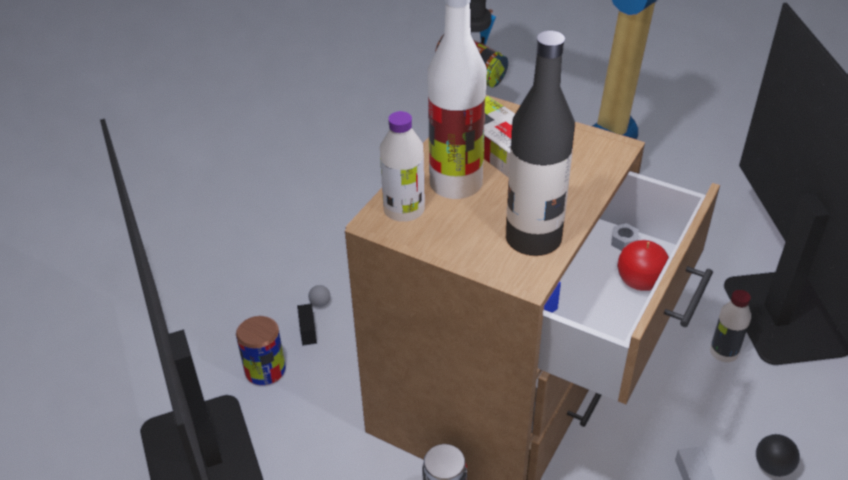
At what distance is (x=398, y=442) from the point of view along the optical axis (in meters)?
1.53

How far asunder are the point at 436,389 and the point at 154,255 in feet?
2.59

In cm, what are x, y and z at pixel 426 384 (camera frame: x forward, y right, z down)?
(138.5, 0.4, 21.5)

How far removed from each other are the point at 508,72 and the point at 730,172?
0.62m

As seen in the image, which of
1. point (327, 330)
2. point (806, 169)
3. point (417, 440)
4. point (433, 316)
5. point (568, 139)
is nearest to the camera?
point (568, 139)

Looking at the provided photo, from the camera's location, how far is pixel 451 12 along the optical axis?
1.13 m

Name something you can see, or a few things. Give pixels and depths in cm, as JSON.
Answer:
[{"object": "monitor", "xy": [800, 199], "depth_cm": 157.4}, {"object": "box", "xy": [306, 324], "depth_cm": 169.6}]

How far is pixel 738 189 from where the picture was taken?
2016 millimetres

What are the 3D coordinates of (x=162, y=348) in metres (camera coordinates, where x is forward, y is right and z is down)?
(1.077, -0.302, 0.125)

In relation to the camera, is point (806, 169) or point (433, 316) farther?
point (806, 169)

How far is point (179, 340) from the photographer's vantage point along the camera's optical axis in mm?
1356

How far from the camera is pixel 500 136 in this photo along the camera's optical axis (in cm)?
133.0

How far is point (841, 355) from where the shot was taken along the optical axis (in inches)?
65.48

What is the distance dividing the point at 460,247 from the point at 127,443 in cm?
72.0

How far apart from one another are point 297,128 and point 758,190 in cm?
104.5

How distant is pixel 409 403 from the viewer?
1442 millimetres

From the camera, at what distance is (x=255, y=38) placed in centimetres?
251.1
